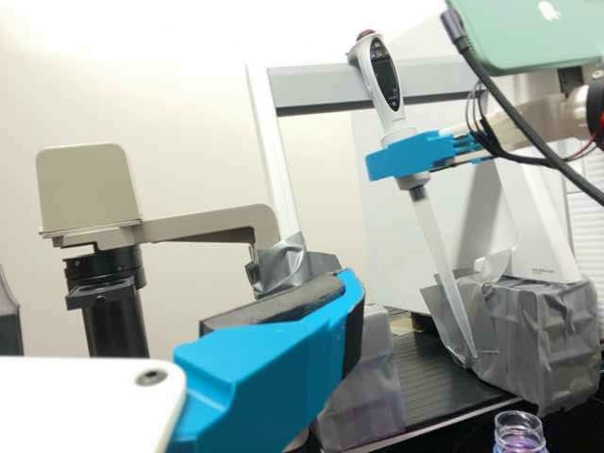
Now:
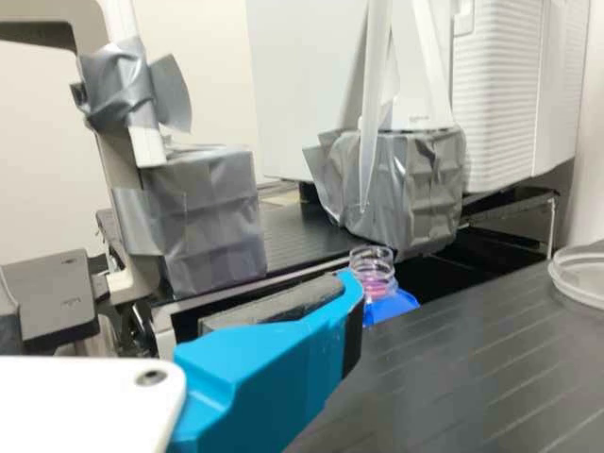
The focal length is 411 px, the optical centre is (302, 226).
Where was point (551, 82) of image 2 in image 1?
out of view
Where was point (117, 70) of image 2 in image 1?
[286, 259]
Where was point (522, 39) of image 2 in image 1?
out of view
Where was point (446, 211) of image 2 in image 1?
[585, 362]
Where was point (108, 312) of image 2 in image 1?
out of view
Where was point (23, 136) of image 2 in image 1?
[163, 265]
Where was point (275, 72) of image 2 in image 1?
[385, 213]
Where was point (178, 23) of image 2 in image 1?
[289, 163]
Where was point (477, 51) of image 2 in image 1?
[592, 207]
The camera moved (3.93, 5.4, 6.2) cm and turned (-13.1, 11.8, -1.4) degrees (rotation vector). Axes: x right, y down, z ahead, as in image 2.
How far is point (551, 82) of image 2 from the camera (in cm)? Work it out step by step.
In image 1: out of view, so can't triangulate
Depth ≈ 50.6 cm
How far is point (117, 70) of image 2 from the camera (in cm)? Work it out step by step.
In image 1: (286, 259)
Lens distortion: small
With the camera's turn undone = (286, 259) rotated by (13.1, -11.8, 1.4) degrees = (199, 162)
Shift in y = 162 − 70 = 92 px
Pixels from centre = 162 − 226 = -64 px
Depth = (focal length × move down − pixels from centre × move ahead) / shift = (411 × 5.4 − (-64) × 6.2) / 92 = (2219.4 − (-396.8)) / 92 = 2616.2 / 92 = 28.4 cm
